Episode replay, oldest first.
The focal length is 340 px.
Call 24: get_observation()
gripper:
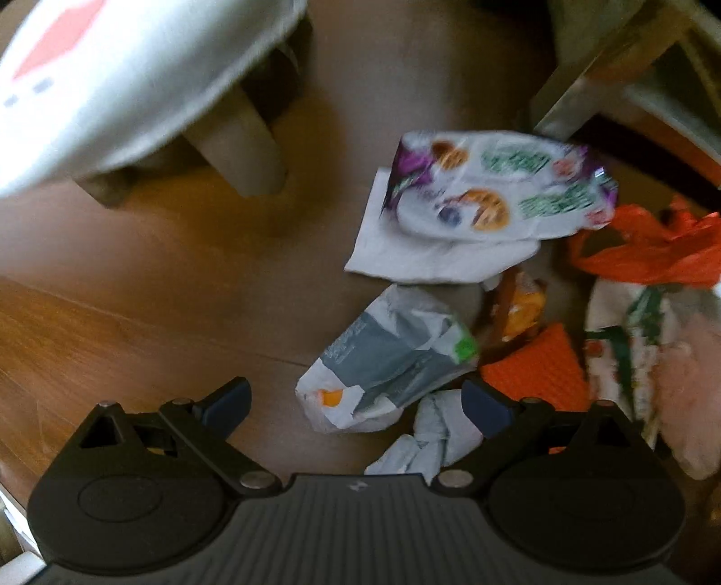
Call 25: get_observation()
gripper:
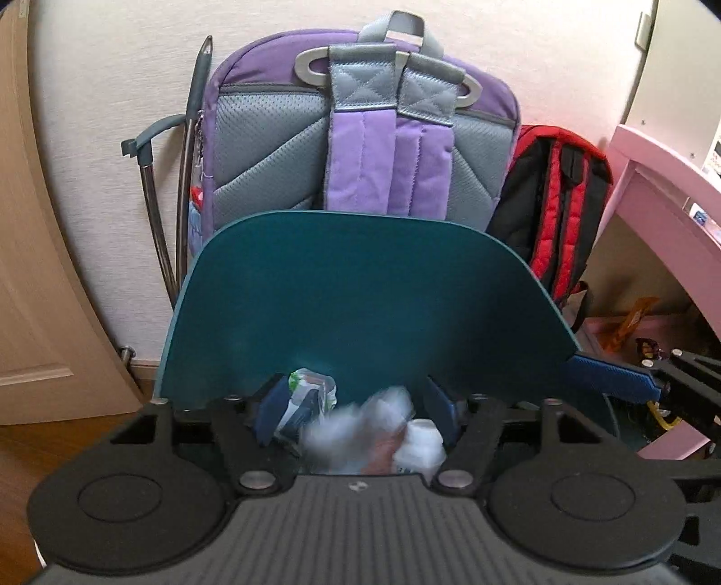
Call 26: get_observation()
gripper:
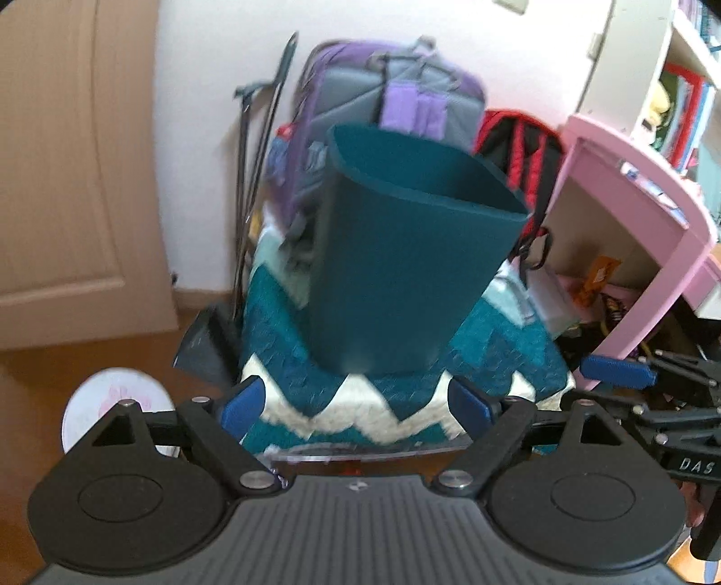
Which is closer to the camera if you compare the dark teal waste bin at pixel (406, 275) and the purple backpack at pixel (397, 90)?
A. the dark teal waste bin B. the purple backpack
A
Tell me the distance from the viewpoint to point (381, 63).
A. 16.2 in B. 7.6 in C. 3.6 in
A
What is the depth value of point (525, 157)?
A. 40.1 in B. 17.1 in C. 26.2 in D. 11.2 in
C
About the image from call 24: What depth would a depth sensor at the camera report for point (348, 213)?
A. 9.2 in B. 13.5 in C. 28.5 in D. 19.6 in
A
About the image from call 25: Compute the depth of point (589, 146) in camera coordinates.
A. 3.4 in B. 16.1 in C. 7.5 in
B
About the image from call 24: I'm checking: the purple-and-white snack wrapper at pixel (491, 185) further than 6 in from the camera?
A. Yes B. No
A
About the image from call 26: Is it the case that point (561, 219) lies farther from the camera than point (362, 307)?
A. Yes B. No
A
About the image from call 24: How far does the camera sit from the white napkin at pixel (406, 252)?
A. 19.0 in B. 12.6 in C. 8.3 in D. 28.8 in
C
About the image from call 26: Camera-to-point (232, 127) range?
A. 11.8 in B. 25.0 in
B
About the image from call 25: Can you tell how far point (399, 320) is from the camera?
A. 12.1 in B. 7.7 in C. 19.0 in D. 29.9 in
A
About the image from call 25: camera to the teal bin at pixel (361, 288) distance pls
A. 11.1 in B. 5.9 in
A
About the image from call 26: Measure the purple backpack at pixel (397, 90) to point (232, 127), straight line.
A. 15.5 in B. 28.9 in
A
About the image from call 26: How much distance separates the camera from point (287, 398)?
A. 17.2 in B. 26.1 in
A
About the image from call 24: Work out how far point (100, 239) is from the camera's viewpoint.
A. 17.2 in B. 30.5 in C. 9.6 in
C
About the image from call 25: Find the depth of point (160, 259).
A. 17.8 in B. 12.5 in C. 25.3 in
A
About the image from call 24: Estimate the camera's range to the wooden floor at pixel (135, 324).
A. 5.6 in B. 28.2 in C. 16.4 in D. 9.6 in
D
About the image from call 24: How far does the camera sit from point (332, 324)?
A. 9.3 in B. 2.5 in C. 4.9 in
A
